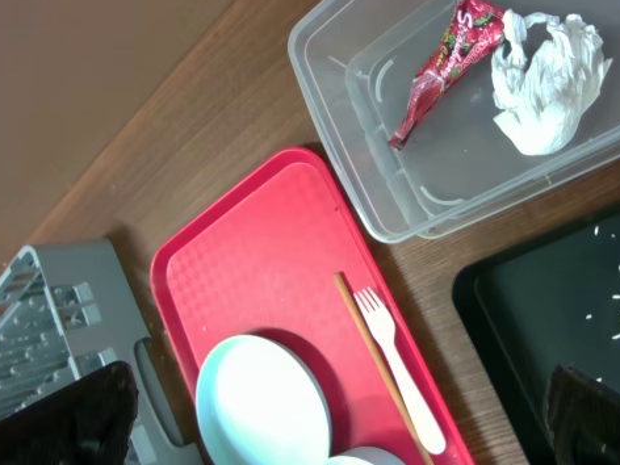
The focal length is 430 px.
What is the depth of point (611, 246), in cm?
31.2
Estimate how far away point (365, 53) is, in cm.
39.3
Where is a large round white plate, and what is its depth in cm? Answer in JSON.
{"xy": [260, 405], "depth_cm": 47.8}
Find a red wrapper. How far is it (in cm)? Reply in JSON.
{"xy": [473, 33], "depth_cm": 34.1}
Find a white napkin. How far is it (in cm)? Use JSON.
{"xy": [544, 96], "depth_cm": 29.8}
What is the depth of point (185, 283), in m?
0.536
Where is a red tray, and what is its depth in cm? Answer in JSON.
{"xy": [246, 267], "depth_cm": 48.6}
